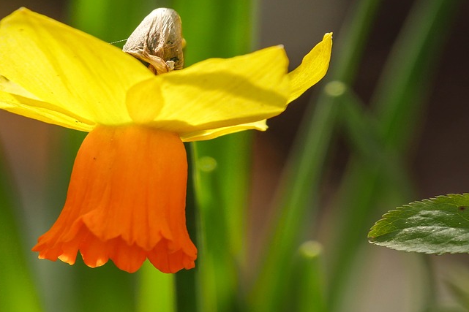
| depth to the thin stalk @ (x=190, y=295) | 16 centimetres |
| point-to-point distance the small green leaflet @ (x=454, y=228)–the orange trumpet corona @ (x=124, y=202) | 5 centimetres |
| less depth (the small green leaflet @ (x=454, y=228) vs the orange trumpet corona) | The small green leaflet |
